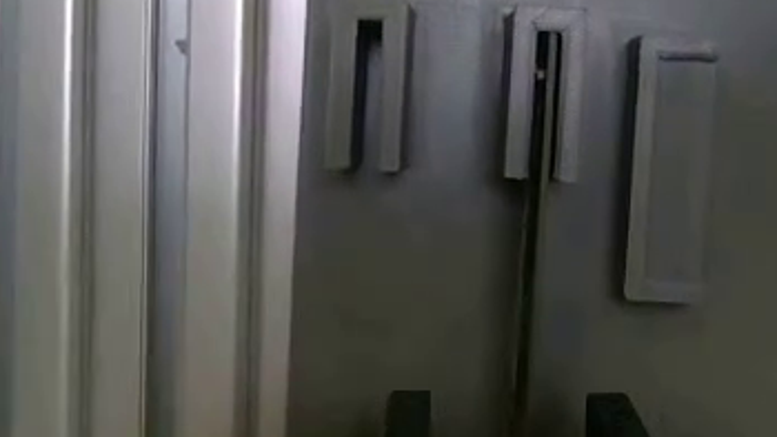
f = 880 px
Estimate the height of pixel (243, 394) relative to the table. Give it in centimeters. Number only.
0.0
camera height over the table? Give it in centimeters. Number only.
20.5
